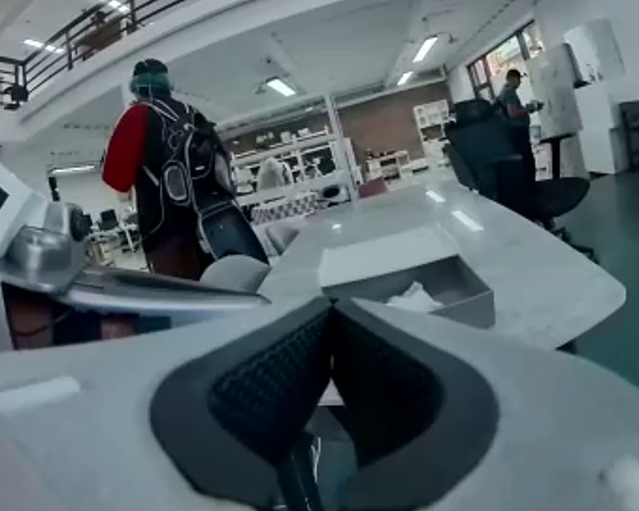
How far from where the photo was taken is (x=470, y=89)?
4.047m

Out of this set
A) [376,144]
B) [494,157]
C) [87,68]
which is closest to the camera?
[494,157]

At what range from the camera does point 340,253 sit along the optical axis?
57.8 cm

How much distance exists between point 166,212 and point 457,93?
5007 mm

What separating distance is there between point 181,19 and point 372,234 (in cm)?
282.5

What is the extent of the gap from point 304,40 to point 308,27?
0.348 metres

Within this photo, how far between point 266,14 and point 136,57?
4.995 ft

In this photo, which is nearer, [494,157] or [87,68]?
[494,157]

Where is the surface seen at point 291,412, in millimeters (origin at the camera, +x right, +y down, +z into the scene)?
(-10, 55, 101)

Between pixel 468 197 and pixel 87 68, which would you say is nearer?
pixel 468 197

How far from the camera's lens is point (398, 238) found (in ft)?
1.859

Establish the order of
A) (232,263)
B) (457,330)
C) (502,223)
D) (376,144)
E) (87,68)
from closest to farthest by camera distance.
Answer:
(457,330)
(502,223)
(232,263)
(87,68)
(376,144)

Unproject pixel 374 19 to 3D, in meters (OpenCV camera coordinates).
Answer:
(0.670, -2.865, 2.664)

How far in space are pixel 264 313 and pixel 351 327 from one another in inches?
1.16

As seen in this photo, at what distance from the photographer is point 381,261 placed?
19.79 inches

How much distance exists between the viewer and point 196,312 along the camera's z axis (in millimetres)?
125

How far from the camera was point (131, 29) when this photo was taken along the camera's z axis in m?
2.271

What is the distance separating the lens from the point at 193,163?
128.3 cm

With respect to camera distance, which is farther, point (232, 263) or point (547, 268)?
point (232, 263)

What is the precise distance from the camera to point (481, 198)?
0.826 m

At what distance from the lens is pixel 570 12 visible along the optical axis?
179.3 cm

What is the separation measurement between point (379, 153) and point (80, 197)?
5.509 meters

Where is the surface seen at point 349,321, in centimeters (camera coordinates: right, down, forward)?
(1.0, 2.3, 10.0)
